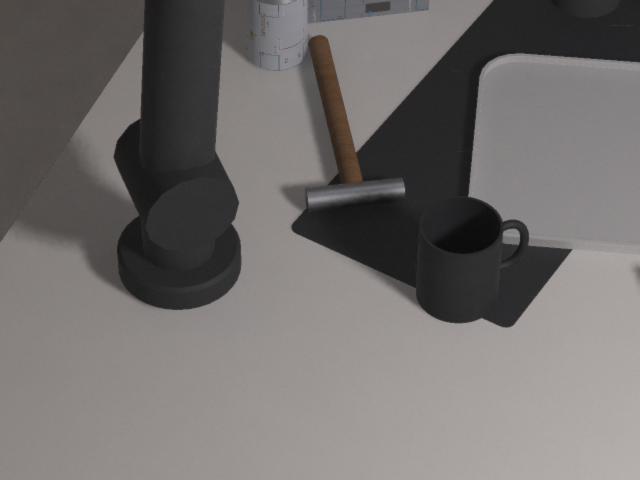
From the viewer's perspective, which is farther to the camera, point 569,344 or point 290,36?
point 290,36

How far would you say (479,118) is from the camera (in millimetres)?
2899

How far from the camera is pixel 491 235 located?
268.8 centimetres

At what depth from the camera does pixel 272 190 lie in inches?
111.47

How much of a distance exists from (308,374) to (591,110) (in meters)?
0.526

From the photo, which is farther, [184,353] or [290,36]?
[290,36]

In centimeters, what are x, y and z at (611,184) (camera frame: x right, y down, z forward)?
(33.1, -6.3, 283.6)

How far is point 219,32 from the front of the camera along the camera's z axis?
2.490 m

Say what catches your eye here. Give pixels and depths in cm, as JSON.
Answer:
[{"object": "hammer", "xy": [343, 146], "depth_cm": 284.5}]

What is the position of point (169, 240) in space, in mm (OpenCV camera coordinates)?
(-159, 1, 2627)

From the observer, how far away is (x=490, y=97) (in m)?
2.938

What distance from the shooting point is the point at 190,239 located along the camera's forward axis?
2.638 m

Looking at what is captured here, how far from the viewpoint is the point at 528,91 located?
294.5 centimetres

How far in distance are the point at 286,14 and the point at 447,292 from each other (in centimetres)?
44.2

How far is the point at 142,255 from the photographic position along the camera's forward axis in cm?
270.9

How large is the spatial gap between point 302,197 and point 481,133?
0.231 meters

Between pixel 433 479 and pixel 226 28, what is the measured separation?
735mm

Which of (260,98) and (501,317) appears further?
(260,98)
